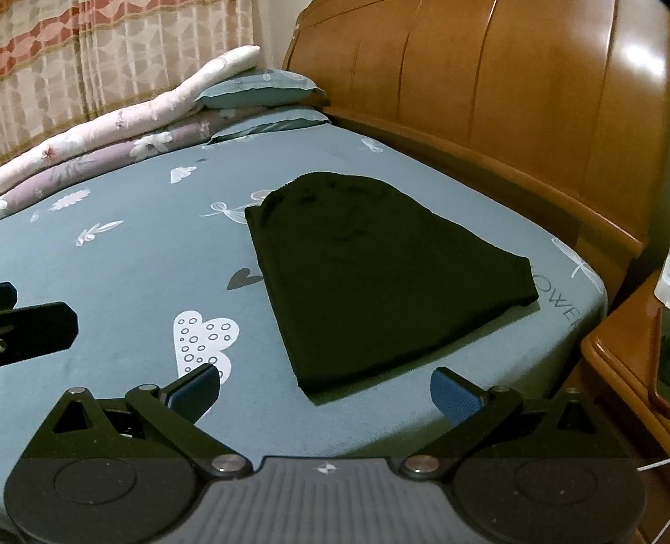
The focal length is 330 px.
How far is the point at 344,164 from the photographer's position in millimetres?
685

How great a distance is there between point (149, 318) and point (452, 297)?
314mm

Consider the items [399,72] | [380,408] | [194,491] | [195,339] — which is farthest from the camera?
[399,72]

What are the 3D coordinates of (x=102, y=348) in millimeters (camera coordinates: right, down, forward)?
(-248, 77, 275)

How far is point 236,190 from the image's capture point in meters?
0.595

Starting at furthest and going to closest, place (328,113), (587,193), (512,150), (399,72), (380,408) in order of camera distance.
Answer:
1. (328,113)
2. (399,72)
3. (512,150)
4. (587,193)
5. (380,408)

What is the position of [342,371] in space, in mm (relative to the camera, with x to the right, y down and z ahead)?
(5, 76, 241)

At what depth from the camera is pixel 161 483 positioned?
0.044 metres

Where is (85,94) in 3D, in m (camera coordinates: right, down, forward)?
(-1.871, -1.393, 1.641)

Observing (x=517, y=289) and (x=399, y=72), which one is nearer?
(x=517, y=289)

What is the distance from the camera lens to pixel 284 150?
817 mm

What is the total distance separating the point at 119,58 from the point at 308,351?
2.679 meters

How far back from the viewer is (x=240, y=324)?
11.93 inches

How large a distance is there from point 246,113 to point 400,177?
29.12 inches

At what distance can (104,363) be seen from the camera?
0.850 feet

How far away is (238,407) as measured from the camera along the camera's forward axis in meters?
0.230

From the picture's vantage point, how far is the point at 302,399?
236mm

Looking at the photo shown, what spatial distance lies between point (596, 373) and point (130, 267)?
1.872 feet

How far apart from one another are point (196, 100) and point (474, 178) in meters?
0.912

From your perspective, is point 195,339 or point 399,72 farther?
point 399,72

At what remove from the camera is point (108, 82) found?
5.547 ft

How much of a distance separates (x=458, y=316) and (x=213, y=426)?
22.3 centimetres

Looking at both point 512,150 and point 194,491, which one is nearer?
point 194,491
